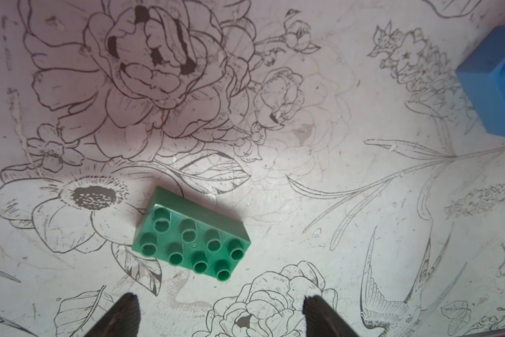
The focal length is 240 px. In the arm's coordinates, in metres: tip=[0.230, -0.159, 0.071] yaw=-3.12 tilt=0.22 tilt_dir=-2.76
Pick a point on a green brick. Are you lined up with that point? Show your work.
Green brick: at (184, 234)
Going straight down, the gripper lands at: (208, 236)
Error right in the image ≈ -0.013 m
Error up in the image ≈ 0.003 m
Image right, in the arm's axes = (cos(yaw), sin(yaw)) = (cos(-3.12), sin(-3.12)) = (-1.000, -0.022)
Image up, in the arm's axes = (-sin(yaw), cos(yaw)) = (0.022, -1.000)
Move = error right × image right + error up × image up = -0.013 × (-1.000, -0.022) + 0.003 × (0.022, -1.000) = (0.013, -0.003) m
New position = tip + move = (0.230, -0.159) + (0.013, -0.003) = (0.243, -0.162) m
Length of the move = √(0.013² + (-0.003)²) = 0.013 m
Lined up (within 0.02 m)? 0.013 < 0.02, so yes
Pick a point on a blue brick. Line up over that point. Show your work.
Blue brick: at (501, 69)
Going straight down, the gripper lands at: (208, 236)
Error right in the image ≈ 0.169 m
Error up in the image ≈ 0.082 m
Image right, in the arm's axes = (cos(yaw), sin(yaw)) = (cos(-3.12), sin(-3.12)) = (-1.000, -0.022)
Image up, in the arm's axes = (-sin(yaw), cos(yaw)) = (0.022, -1.000)
Move = error right × image right + error up × image up = 0.169 × (-1.000, -0.022) + 0.082 × (0.022, -1.000) = (-0.167, -0.086) m
New position = tip + move = (0.230, -0.159) + (-0.167, -0.086) = (0.063, -0.245) m
Length of the move = √((-0.167)² + (-0.086)²) = 0.188 m
Lined up before moving (within 0.02 m)? 0.188 ≥ 0.02, so no
